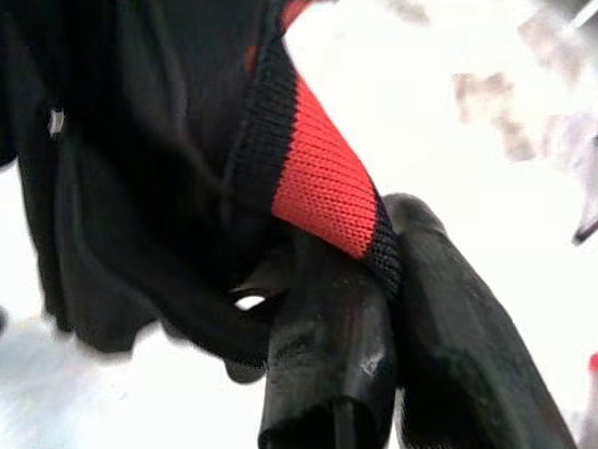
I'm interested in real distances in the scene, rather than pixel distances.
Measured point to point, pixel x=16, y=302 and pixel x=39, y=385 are 0.128m apart.
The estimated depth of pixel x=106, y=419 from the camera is 0.629m.
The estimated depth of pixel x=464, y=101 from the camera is 1.108m.
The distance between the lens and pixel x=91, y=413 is 0.626m.
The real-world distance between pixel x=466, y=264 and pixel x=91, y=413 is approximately 0.702m.
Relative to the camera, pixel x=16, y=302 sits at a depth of 0.651m.
